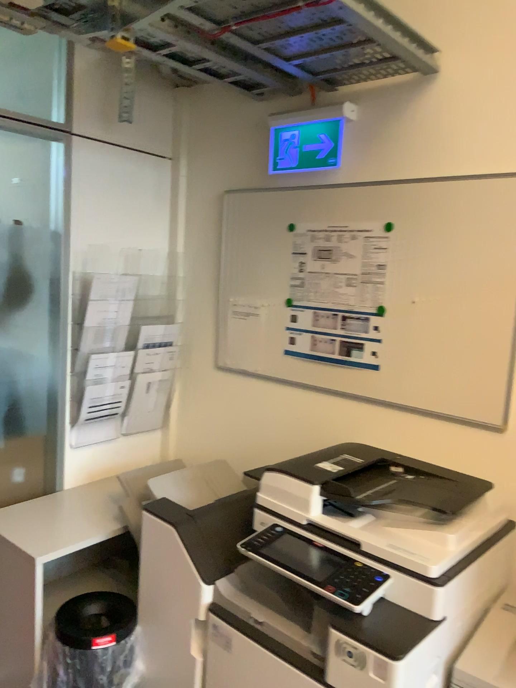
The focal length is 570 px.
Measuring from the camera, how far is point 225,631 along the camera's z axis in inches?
60.3

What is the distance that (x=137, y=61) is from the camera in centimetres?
216

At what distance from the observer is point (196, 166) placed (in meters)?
2.46

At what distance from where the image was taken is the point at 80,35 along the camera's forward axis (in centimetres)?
160

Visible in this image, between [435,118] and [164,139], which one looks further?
[164,139]

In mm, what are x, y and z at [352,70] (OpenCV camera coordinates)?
(306, -856, 1836)

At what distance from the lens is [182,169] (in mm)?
2518

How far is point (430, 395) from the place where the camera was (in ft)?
6.01

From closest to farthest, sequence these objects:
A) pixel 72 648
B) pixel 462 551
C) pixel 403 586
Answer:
pixel 403 586 < pixel 462 551 < pixel 72 648

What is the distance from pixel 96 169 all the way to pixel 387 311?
1276mm

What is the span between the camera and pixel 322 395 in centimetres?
210

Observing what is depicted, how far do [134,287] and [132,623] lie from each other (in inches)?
51.2

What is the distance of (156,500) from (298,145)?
4.36ft

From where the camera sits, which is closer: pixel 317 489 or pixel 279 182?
pixel 317 489

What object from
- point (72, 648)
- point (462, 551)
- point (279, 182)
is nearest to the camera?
point (462, 551)

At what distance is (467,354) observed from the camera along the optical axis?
1.74 metres

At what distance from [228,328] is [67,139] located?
37.7 inches

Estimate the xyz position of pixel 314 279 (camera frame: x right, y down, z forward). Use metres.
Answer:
(0.21, -0.21, 2.08)

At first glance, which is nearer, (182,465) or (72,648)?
(72,648)

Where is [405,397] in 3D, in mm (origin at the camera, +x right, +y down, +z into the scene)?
(492, 203, 1890)

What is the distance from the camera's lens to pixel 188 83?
244 centimetres

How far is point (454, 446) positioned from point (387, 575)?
0.57 m

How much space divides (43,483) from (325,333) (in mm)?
1297
